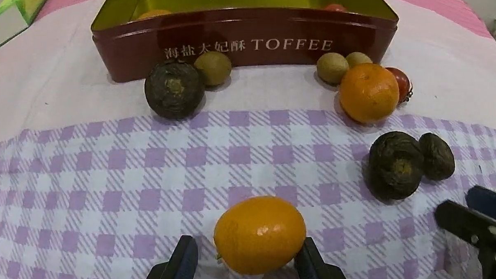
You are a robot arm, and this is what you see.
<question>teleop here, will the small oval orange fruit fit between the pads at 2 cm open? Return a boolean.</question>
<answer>False</answer>
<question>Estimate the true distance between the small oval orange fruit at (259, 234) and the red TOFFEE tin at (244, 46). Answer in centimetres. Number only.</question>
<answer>13.0</answer>
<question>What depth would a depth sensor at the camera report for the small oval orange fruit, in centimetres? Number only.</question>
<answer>9.8</answer>
